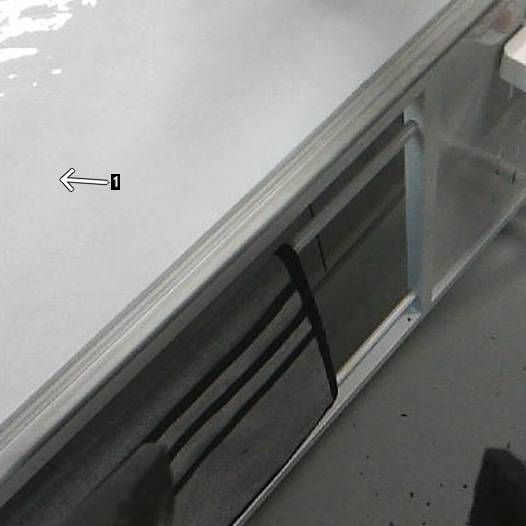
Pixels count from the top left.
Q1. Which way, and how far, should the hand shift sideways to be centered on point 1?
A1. Left by 10.7 cm

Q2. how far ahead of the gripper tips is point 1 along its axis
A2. Approx. 19.2 cm

